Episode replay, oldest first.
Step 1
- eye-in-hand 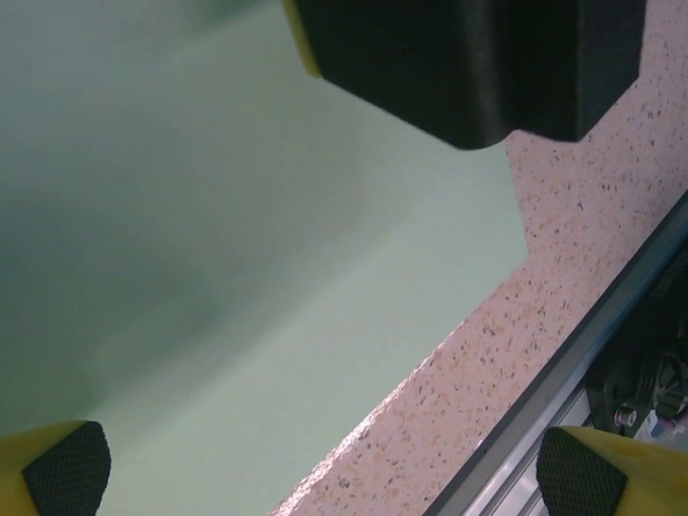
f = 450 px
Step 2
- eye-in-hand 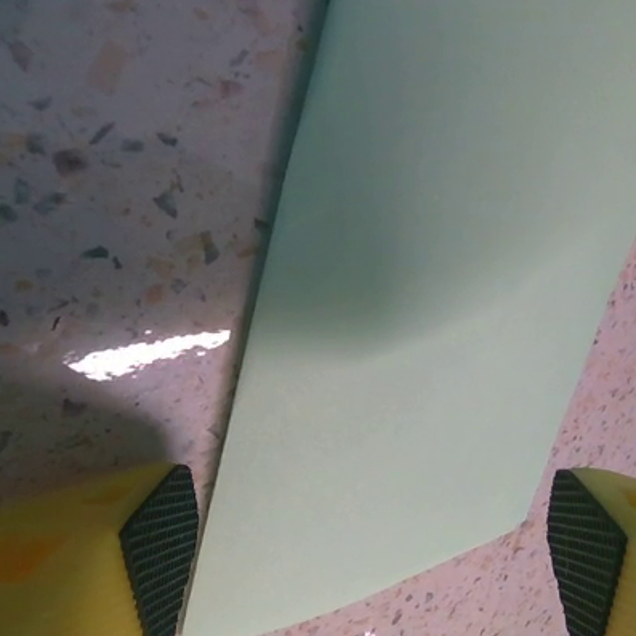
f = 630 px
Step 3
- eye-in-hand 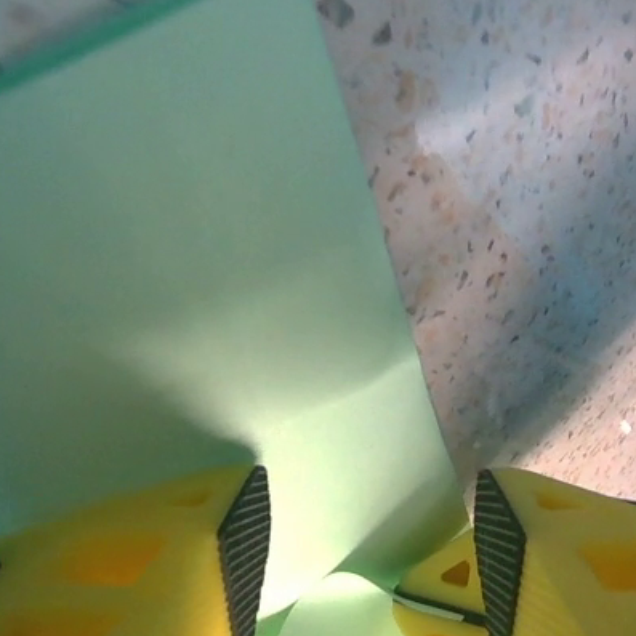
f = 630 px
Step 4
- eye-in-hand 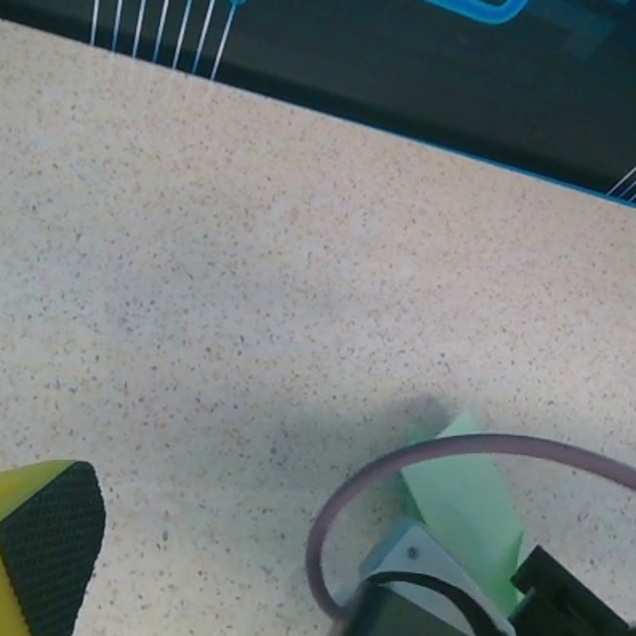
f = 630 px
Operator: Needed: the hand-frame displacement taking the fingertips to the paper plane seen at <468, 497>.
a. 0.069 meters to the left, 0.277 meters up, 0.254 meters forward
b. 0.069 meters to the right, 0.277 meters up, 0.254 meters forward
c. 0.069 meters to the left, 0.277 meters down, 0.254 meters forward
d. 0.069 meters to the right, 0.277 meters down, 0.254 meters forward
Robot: d
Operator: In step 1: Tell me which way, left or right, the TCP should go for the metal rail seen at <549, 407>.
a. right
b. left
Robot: a
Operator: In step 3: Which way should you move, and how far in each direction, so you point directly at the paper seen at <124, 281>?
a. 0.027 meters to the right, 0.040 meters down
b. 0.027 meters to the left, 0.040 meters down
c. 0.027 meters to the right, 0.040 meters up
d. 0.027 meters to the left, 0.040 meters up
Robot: d
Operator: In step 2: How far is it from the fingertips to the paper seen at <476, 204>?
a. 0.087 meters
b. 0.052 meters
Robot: b
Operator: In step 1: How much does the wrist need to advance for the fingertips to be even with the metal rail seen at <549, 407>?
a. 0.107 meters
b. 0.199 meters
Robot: a
